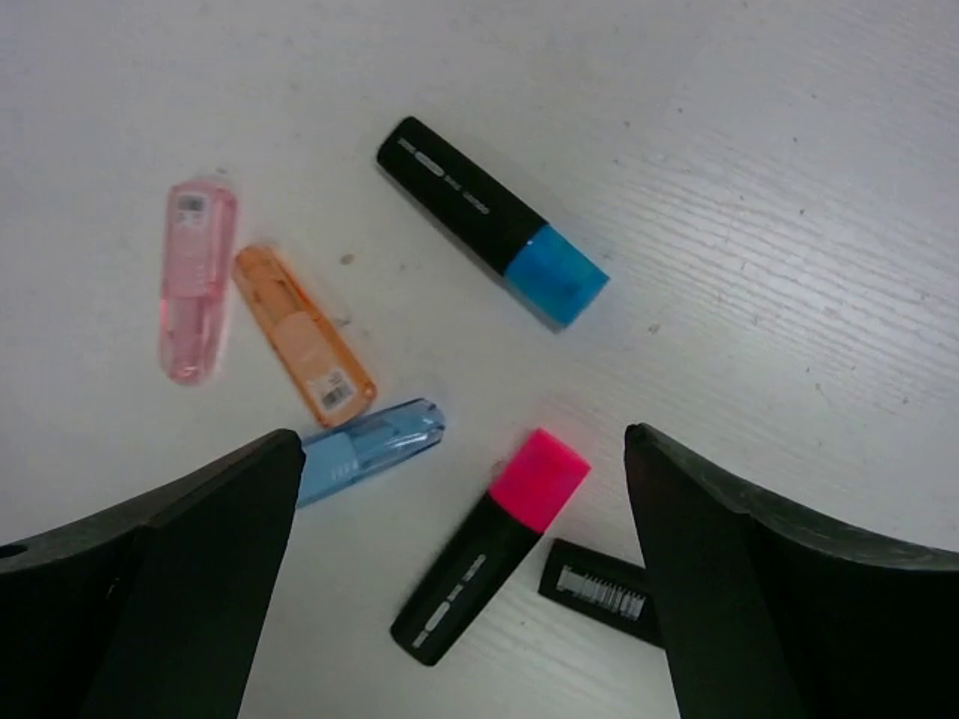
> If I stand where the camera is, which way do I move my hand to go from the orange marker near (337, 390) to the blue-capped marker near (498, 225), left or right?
right
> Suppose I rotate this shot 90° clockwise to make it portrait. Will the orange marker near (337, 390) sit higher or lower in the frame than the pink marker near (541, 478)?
higher
